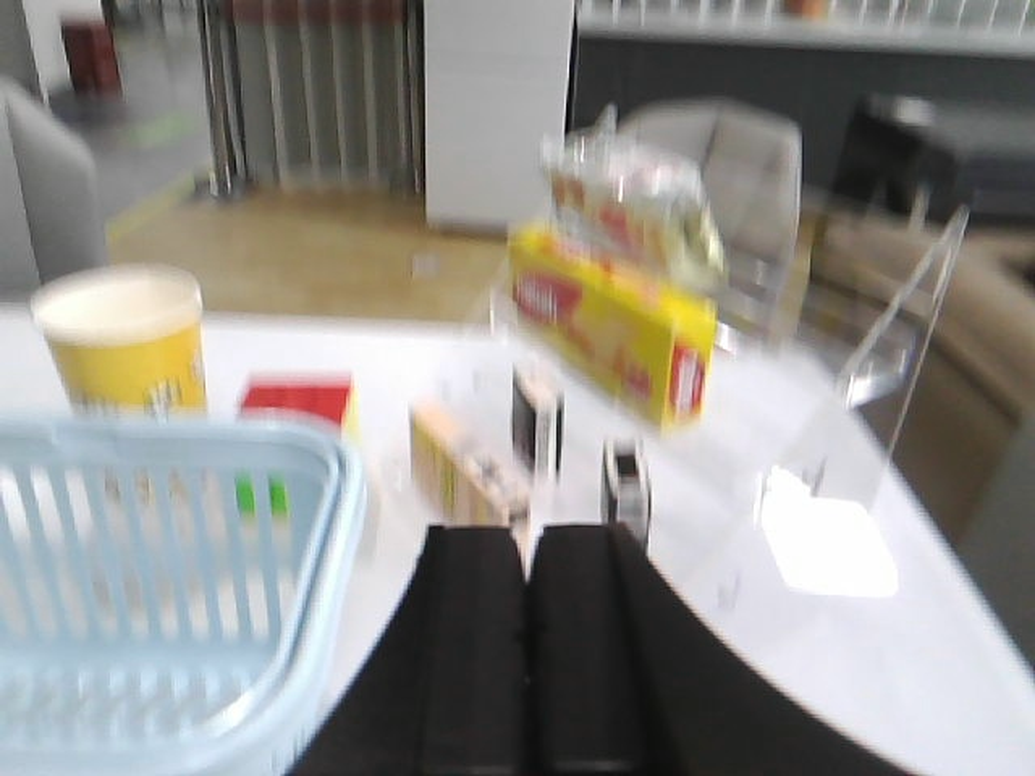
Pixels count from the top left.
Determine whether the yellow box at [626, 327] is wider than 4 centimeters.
yes
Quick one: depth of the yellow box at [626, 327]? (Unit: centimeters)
around 53.5 centimeters
